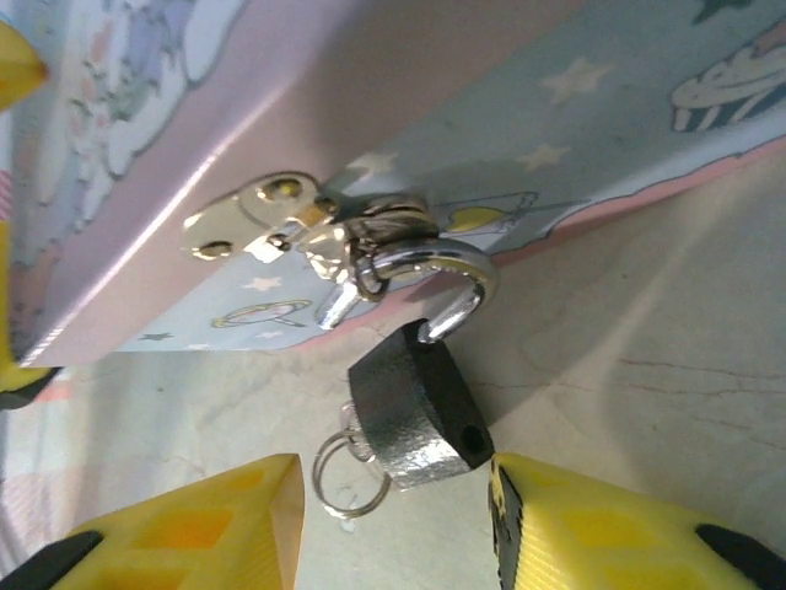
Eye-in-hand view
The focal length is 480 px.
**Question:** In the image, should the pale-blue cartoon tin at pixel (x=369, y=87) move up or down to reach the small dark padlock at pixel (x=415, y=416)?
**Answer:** down

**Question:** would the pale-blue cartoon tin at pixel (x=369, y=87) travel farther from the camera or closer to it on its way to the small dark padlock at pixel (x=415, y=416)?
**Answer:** farther

